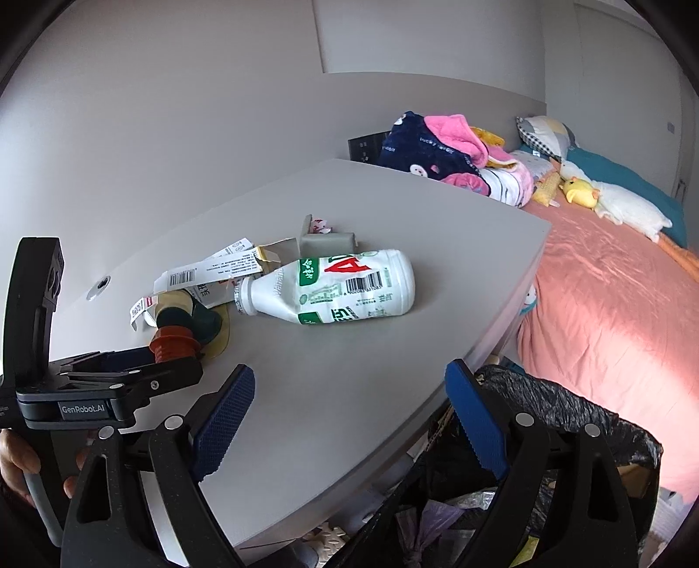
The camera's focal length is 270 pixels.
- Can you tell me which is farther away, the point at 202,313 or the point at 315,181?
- The point at 315,181.
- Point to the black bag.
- 568,406
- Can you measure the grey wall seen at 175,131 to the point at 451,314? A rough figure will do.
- About 51 cm.
